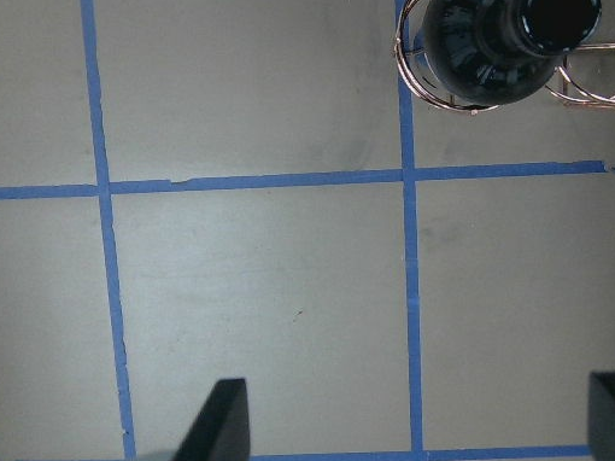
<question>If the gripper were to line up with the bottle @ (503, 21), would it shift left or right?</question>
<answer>right</answer>
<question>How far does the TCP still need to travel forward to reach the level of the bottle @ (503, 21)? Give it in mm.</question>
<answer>56 mm</answer>
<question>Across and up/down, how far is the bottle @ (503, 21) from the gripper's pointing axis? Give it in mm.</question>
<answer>36 mm to the right, then 113 mm up</answer>
